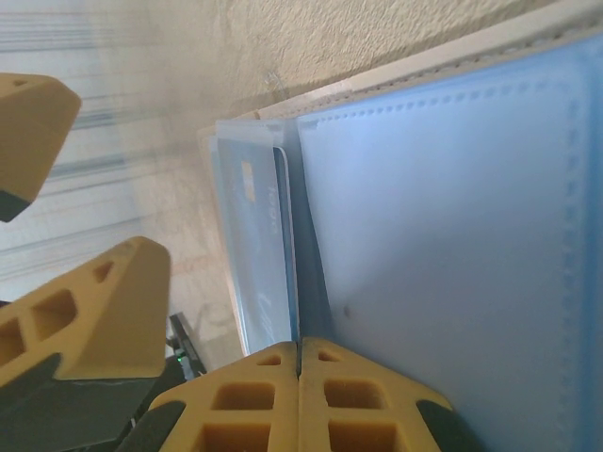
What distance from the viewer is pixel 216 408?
0.07 meters

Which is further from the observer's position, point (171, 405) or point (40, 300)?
point (40, 300)

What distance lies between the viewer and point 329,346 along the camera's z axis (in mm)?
85

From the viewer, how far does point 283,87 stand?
9.3 cm

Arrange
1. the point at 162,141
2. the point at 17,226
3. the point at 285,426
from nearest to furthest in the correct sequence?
the point at 285,426 → the point at 162,141 → the point at 17,226

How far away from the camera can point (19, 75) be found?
0.503 feet

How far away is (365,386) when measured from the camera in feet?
0.23

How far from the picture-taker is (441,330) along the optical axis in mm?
62

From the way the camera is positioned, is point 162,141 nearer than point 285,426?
No

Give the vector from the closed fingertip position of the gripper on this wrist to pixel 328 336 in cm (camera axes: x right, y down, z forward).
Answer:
(0.7, -0.4, 0.4)

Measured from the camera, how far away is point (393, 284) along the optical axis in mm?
69

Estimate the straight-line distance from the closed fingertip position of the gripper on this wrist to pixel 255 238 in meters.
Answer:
0.04

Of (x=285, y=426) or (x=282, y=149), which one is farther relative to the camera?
(x=282, y=149)

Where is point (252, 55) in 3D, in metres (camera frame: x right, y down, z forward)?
(-0.013, -0.047, 0.103)

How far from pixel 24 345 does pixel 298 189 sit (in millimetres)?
80

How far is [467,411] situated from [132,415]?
0.10m

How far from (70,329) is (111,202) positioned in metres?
0.62

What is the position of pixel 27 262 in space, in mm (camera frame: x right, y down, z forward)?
(-444, 63, 602)

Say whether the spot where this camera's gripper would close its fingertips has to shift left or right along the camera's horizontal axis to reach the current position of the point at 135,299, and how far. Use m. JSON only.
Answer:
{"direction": "left", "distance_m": 0.046}

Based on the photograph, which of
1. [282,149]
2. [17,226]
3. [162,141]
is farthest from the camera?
[17,226]

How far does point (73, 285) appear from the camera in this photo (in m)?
0.10

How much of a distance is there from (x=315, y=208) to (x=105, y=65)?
465 mm

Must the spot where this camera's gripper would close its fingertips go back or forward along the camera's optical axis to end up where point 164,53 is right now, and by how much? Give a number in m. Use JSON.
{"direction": "forward", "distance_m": 0.094}

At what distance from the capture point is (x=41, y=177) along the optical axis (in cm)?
17.6

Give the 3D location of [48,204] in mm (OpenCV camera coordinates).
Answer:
(-407, -31, 597)

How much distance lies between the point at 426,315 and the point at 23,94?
0.567ft

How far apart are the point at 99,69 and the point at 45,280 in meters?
0.36
